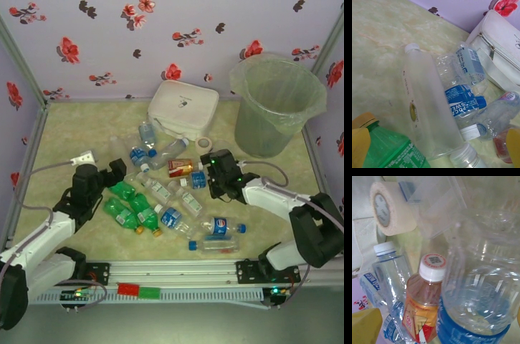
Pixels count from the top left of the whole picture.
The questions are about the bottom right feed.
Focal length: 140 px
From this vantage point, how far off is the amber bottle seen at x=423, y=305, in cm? 14.9 centimetres
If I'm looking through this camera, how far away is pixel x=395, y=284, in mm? 226 millimetres
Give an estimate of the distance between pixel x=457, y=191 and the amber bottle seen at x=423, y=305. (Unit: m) 0.119 metres
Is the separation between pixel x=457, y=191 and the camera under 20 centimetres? yep
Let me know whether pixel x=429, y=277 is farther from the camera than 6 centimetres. yep
